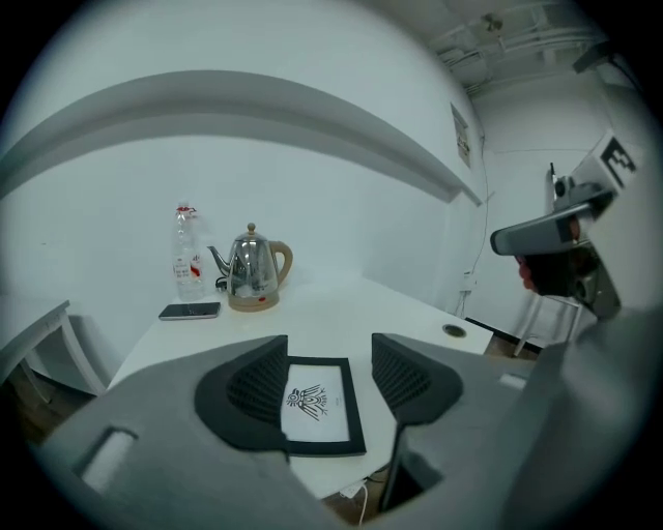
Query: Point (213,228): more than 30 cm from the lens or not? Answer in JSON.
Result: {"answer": true}
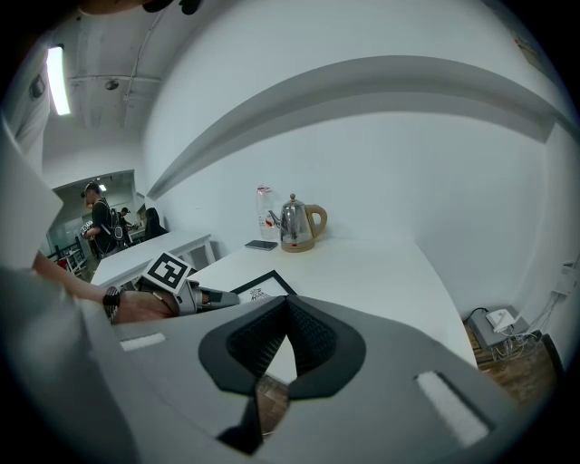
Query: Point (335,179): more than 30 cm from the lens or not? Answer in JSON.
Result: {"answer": true}
